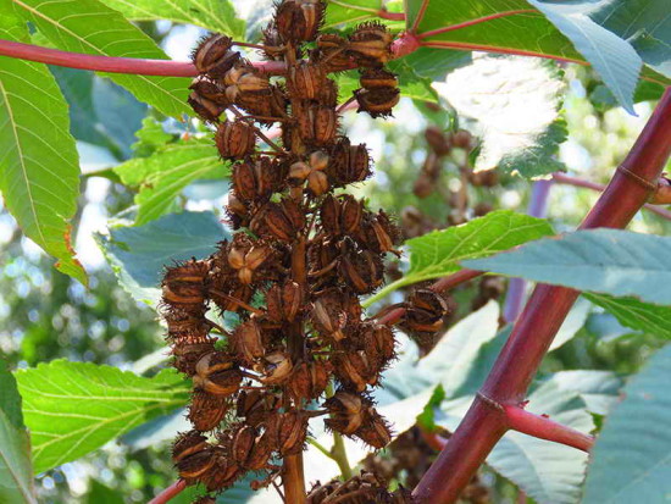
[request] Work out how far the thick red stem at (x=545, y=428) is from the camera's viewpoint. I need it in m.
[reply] 0.594 meters
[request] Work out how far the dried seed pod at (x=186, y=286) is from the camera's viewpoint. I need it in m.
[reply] 0.577 meters
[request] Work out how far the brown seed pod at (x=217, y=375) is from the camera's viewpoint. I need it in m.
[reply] 0.565 meters
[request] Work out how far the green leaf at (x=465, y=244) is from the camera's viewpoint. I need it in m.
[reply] 0.756 meters
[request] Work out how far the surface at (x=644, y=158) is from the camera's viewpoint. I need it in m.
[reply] 0.647 meters
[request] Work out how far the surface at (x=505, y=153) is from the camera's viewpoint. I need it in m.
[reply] 0.690 meters
